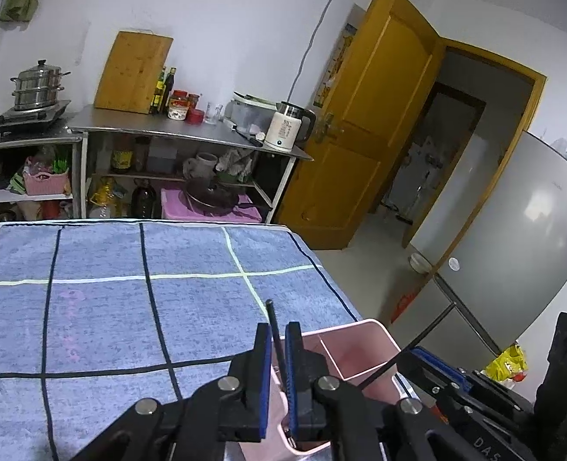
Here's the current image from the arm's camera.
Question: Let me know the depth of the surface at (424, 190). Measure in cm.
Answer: 363.6 cm

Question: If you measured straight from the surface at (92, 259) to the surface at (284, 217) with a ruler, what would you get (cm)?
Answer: 139.1 cm

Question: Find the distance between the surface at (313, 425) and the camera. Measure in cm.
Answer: 6.2 cm

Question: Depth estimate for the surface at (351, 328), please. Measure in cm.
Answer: 25.3 cm

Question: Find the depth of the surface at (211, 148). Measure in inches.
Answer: 58.1 in

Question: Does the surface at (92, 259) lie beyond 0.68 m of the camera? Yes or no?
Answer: no

